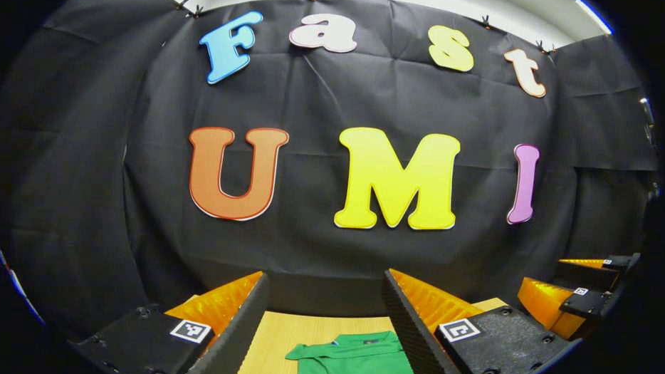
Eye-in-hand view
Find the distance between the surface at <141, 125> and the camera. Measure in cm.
It's roughly 51cm from the lens.
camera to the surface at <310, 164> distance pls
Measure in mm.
573mm from the camera.
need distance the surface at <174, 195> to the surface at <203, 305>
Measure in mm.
Straight line: 600mm.
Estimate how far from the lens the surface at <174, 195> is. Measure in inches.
Close to 21in.
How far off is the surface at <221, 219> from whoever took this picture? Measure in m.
The camera is 0.56m from the surface at <221, 219>.
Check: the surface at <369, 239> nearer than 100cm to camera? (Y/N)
Y
